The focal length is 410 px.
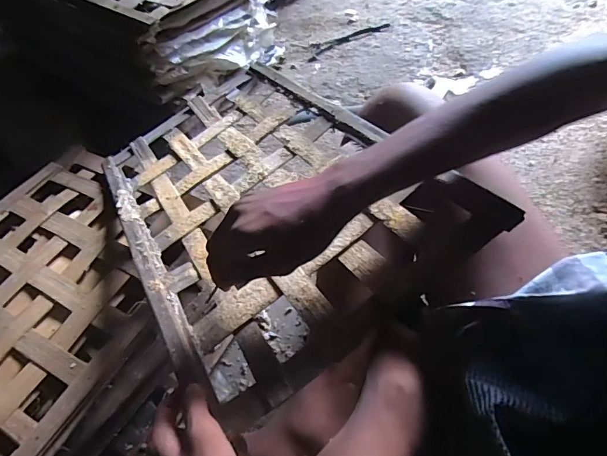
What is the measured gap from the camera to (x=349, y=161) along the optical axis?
350mm

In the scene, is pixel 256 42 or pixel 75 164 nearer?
pixel 75 164

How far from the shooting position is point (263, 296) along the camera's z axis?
39.6cm

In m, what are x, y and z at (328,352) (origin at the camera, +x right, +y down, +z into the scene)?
(0.020, 0.102, 0.337)

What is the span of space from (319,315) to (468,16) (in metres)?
1.01

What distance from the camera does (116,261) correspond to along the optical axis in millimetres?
557

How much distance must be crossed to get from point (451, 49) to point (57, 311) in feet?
3.17

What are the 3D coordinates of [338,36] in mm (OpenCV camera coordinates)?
(91, -496, 1066)

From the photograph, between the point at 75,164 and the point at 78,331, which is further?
the point at 75,164

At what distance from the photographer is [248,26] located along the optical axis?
83.6cm

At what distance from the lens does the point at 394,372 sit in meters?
0.43

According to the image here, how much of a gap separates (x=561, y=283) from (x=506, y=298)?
0.06 metres

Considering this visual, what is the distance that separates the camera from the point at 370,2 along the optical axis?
1.16 meters

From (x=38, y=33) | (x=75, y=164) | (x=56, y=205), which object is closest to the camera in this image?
(x=56, y=205)

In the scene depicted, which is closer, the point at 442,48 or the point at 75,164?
the point at 75,164

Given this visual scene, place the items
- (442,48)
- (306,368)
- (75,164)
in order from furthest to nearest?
(442,48) > (75,164) > (306,368)

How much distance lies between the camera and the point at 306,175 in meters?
0.48

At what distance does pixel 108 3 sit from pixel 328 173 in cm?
58.6

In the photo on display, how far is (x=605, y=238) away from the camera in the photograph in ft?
2.03

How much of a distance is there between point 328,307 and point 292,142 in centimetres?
25.2

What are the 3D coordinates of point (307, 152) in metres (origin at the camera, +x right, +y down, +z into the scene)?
(0.004, -0.093, 0.508)

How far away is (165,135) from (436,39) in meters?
0.72

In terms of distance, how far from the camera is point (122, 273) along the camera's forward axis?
0.54 meters
